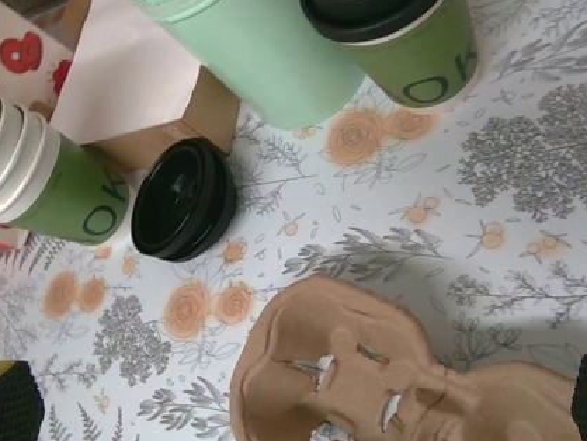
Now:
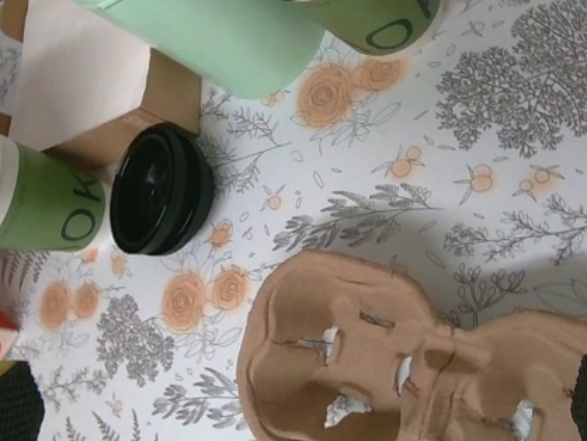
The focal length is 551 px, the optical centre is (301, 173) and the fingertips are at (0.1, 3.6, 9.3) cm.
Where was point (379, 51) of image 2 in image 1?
[413, 103]
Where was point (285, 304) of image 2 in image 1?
[289, 323]
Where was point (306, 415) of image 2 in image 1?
[291, 434]
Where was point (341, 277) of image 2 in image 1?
[347, 305]
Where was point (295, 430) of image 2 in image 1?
out of view
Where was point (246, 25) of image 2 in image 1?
[294, 60]
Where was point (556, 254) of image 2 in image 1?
[554, 317]
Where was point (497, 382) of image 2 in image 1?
[481, 429]
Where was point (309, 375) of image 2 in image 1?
[299, 398]
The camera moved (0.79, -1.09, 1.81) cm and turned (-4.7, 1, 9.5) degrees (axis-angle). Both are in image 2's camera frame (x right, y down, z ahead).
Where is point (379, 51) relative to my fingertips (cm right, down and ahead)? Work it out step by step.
In image 1: (413, 103)
Lens distortion: small
Without the rotation = (413, 103) rotated by (4.7, -1, -9.5) degrees = (388, 40)
Shift in y = 40 - 51 = -11 px
Pixels from centre = 40 - 173 = -133 px
Depth = (focal length * move down - pixels from centre * move ahead) / shift = (551 * (-1.09) - (-133) * 1.81) / (-11) = (-600.59 - (-240.73)) / (-11) = -359.86 / (-11) = 32.7 cm
Right of the camera = (x - centre x) * depth / focal length = (379 - 301) * 32.7 / 551 = 4.6 cm
Down from the camera = (y - centre y) * depth / focal length = (51 - 173) * 32.7 / 551 = -7.2 cm
Offset = (right, down, depth) - fingertips = (4.6, -7.2, 32.7) - (0.1, 3.6, 9.3) = (4.5, -10.8, 23.4) cm
Is that point where the fingertips would close? no
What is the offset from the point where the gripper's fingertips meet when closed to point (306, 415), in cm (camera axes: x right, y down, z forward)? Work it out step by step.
In image 1: (291, 434)
Lens distortion: small
Without the rotation = (291, 434) rotated by (4.7, -1, -9.5) degrees = (320, 380)
Shift in y = 380 - 415 = -35 px
Pixels from centre = 380 - 173 = 207 px
Depth = (focal length * move down - pixels from centre * move ahead) / shift = (551 * (-1.09) - 207 * 1.81) / (-35) = (-600.59 - 374.67) / (-35) = -975.26 / (-35) = 27.9 cm
Right of the camera = (x - centre x) * depth / focal length = (306 - 301) * 27.9 / 551 = 0.3 cm
Down from the camera = (y - centre y) * depth / focal length = (415 - 173) * 27.9 / 551 = 12.3 cm
Offset = (right, down, depth) - fingertips = (0.3, 12.3, 27.9) - (0.1, 3.6, 9.3) = (0.2, 8.7, 18.6) cm
Is that point where the fingertips would close? no
